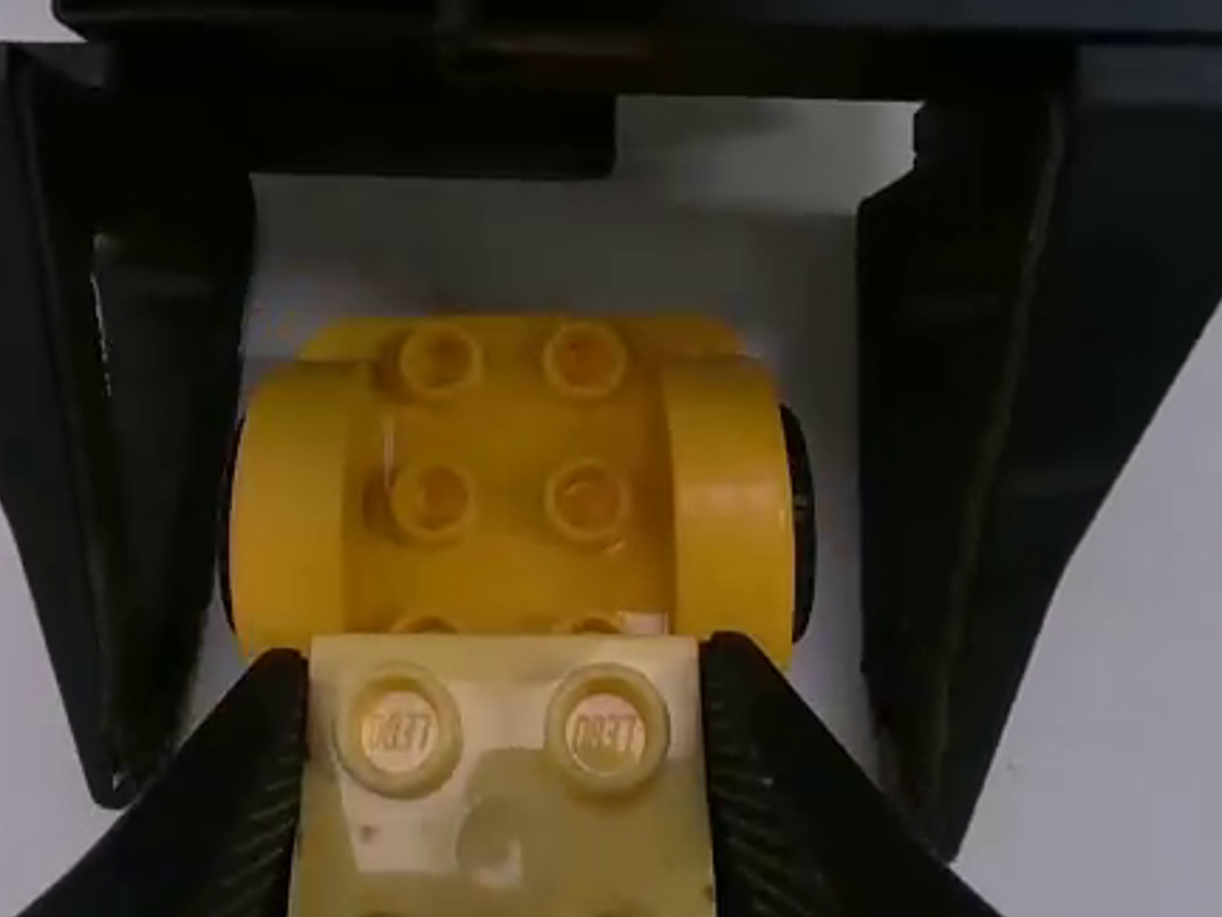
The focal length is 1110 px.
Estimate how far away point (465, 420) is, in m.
0.121
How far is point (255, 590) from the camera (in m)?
0.111
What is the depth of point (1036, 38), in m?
0.086
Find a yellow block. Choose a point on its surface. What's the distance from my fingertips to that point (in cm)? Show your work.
Where the fingertips would meet: pixel (505, 706), depth ≈ 9.5 cm
Yellow block: pixel (448, 476), depth ≈ 11.8 cm
Forward = object depth - fingertip depth = 11.8 - 9.5 = 2.3 cm
Right of the fingertips ≈ -0.6 cm
Down from the fingertips ≈ -1.6 cm
Distance = √(forward² + right² + down²) = √(2.3² + (-0.6)² + (-1.6)²) = 2.9 cm
